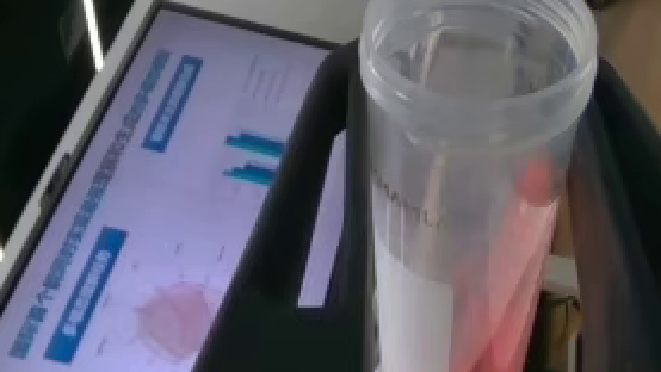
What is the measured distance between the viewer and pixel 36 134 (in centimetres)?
503.3

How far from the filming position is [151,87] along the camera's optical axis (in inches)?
131.03

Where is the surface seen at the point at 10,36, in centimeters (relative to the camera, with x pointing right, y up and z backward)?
(-187.3, 89.0, -464.6)

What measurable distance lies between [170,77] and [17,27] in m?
1.812

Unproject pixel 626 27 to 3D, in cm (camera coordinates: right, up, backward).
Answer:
(110.1, 58.7, -273.4)

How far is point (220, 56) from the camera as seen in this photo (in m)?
3.450

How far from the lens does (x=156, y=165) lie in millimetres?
3162

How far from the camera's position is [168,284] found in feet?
9.664

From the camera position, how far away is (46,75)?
16.247ft

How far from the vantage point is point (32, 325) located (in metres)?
2.817

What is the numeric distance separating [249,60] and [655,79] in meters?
1.784

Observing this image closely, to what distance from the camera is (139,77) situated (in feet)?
10.986

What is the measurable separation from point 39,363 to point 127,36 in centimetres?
148.8

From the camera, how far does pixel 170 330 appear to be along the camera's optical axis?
2873 millimetres

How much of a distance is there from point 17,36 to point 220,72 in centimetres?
192.8

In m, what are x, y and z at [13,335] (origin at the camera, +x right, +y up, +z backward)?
(-1.071, -0.497, -2.797)
